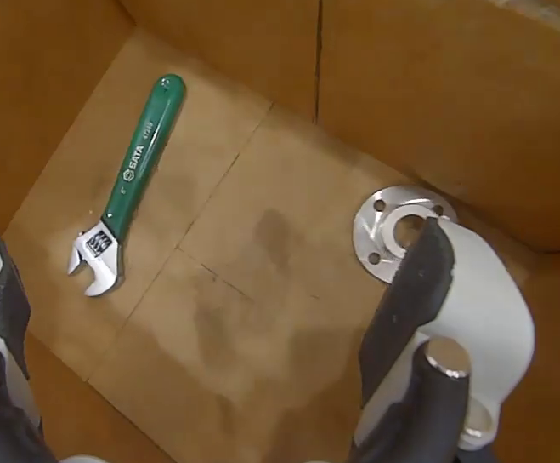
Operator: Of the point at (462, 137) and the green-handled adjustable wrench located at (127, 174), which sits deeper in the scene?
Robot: It would be the green-handled adjustable wrench located at (127, 174).
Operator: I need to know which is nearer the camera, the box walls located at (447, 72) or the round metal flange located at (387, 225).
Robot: Closer: the box walls
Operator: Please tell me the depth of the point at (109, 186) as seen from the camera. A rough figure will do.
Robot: About 0.26 metres.
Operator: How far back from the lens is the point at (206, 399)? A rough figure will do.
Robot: Looks like 0.25 metres.
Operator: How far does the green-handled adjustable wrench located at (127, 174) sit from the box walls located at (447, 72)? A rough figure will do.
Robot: About 0.19 metres apart.
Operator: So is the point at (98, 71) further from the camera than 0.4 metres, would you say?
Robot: No.
